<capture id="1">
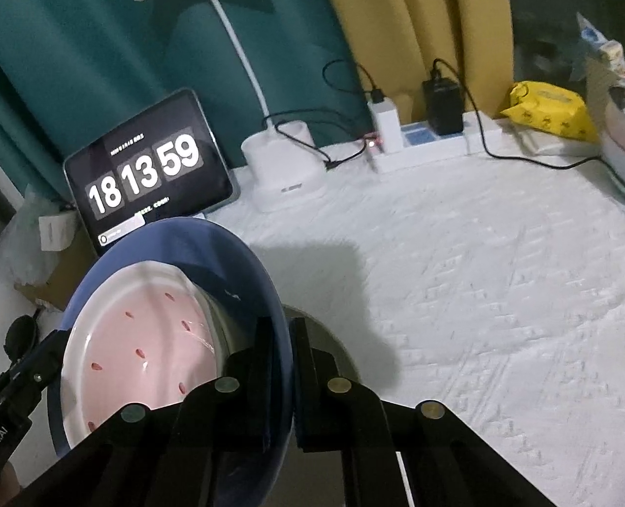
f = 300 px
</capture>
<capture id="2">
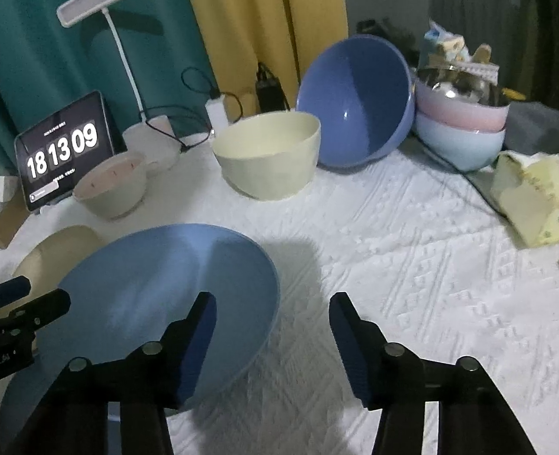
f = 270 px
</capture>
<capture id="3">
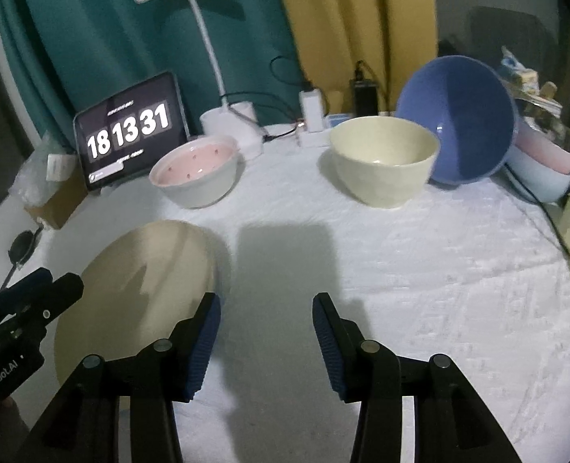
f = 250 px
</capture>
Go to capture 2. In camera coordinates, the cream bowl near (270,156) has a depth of 230mm.
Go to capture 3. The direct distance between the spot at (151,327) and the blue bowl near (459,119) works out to 446mm.
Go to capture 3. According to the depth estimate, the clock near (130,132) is 375mm from the camera.
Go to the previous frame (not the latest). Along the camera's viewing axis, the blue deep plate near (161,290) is 213mm out.
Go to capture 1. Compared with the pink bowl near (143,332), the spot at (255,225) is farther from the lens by 212mm.
